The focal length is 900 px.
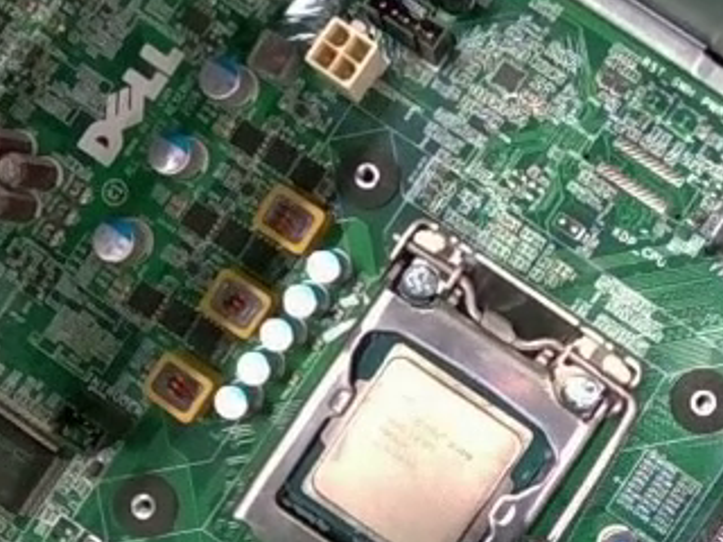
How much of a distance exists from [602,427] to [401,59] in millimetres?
79

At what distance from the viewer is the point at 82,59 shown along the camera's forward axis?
179 mm

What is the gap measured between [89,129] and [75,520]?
0.245 ft

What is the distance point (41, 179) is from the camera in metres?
0.176

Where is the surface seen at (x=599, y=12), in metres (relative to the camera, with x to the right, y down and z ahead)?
(0.046, -0.050, 0.169)

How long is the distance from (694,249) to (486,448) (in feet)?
0.175

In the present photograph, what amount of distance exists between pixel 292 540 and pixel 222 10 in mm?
101

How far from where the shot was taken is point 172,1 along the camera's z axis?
17.6 centimetres

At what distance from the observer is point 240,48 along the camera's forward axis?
175mm

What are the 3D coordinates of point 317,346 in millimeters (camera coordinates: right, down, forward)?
(-8, 14, 167)

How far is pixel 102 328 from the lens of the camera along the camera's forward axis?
6.97 inches

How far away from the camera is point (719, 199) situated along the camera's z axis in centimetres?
16.1

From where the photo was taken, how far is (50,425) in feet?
0.581

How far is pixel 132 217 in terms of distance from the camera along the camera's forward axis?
176 millimetres

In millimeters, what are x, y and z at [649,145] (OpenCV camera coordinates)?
(54, -24, 163)

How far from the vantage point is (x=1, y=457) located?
176 mm

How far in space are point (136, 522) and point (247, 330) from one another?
0.144ft

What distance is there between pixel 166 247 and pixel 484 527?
0.261 feet
